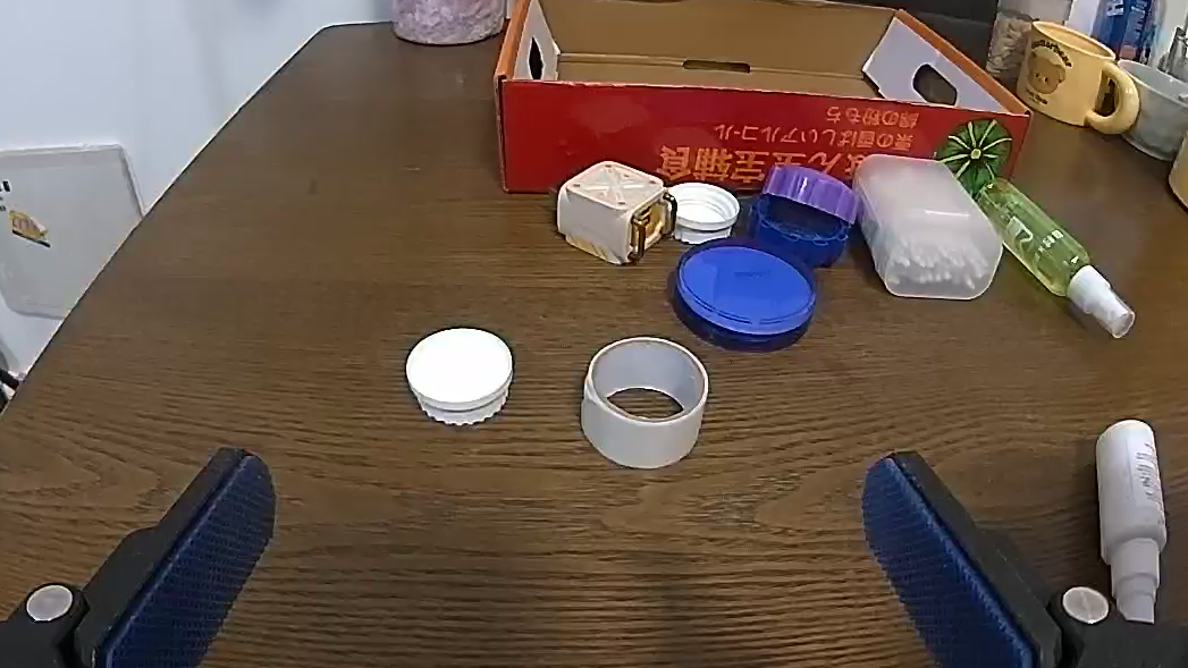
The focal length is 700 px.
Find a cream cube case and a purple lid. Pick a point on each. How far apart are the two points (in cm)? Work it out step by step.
Cream cube case: at (614, 212), depth ~ 32.8 cm
Purple lid: at (812, 192), depth ~ 33.6 cm
Difference in the image plane ~ 10.2 cm
Depth difference = 33.6 - 32.8 = 0.8 cm
Total distance = sqrt(difference in the image plane**2 + depth difference**2) = sqrt(10.2**2 + 0.8**2) = 10.2 cm
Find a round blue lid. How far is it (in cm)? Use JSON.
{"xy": [744, 294], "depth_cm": 30.1}
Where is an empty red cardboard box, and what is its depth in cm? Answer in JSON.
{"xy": [685, 133], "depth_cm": 36.9}
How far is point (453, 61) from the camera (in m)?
0.579
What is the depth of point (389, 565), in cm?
20.7
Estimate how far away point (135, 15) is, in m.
0.699
